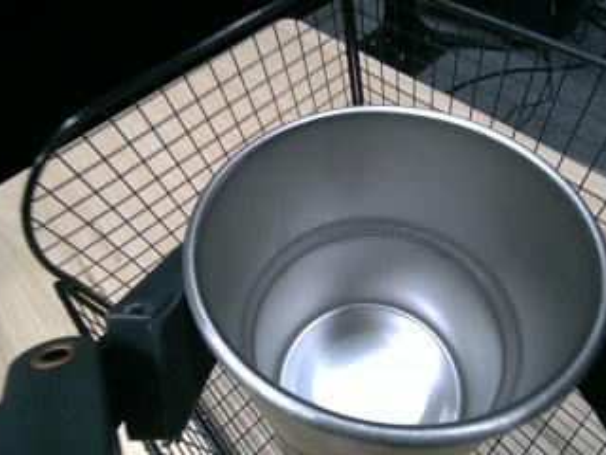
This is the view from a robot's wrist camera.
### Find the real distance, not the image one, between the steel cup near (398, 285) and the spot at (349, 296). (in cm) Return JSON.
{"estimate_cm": 1.7}

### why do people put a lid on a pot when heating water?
A lid traps heat and steam, so the water boils faster.

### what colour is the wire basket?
Black

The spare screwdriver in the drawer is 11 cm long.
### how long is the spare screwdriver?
11 cm

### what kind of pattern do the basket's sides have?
The sides are an open wire mesh that forms a grid.

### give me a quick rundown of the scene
An open, empty metal cup is seen from above, with a wire mesh basket around it. The basket is on a light wood-look surface, and dark gripper parts show at the lower left. Some cables lie on the dark floor in the background.

